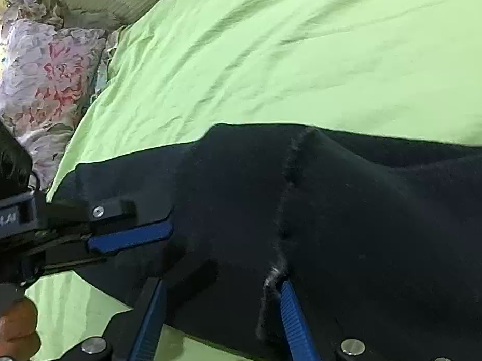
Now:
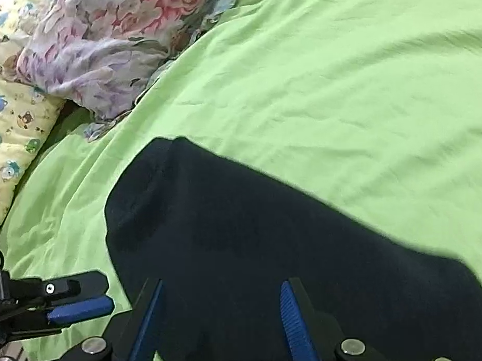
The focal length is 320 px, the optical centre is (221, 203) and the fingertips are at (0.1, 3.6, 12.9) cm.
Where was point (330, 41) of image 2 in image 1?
[156, 74]
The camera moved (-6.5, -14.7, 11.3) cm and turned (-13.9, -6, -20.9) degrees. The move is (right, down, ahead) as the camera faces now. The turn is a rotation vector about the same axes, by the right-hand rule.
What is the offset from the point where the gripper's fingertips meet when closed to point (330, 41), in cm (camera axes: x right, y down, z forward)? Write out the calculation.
Same point in image 1: (156, 74)
Lens distortion: large, but it has little effect on this depth
Without the rotation = (156, 74) rotated by (13.9, 6, 20.9) degrees = (255, -36)
Shift in y = -36 - 41 = -77 px
Pixels from centre = -36 - 203 = -239 px
Depth = (focal length * move down - pixels from centre * move ahead) / shift = (320 * (-14.7) - (-239) * 11.3) / (-77) = (-4704 - (-2700.7)) / (-77) = -2003.3 / (-77) = 26.0 cm
Right of the camera ≈ 10.2 cm
Down from the camera ≈ -15.1 cm
Offset = (right, down, depth) - fingertips = (10.2, -15.1, 26.0) - (0.1, 3.6, 12.9) = (10.1, -18.7, 13.1) cm
Would the fingertips close on that exact spot? no
